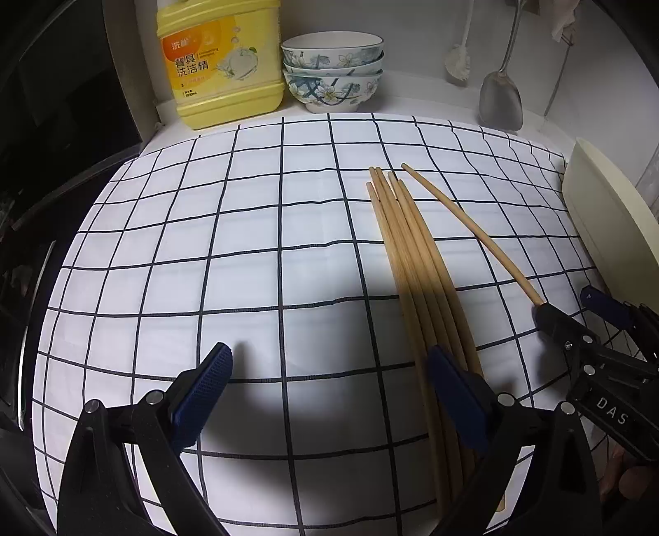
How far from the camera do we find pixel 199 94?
0.206m

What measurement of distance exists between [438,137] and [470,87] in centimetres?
21.8

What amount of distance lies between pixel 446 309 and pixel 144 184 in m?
0.278

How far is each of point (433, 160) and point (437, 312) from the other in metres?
0.157

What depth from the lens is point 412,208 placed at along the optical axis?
171 mm

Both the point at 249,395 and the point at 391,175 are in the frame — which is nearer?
the point at 249,395

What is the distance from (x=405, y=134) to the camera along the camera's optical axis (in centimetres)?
22.0

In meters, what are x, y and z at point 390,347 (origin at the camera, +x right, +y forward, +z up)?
(0.031, 0.122, -0.036)

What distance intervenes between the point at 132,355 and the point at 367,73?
31.8 cm

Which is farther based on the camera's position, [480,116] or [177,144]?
[480,116]

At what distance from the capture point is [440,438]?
0.314ft

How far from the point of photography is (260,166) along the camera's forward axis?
0.195 m

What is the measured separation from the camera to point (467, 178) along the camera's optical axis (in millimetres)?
200

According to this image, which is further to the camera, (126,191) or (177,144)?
(177,144)

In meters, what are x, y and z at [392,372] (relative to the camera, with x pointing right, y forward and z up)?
(0.031, 0.115, -0.047)

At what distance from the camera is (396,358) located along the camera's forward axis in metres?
0.119

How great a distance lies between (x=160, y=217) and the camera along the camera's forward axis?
0.168 m
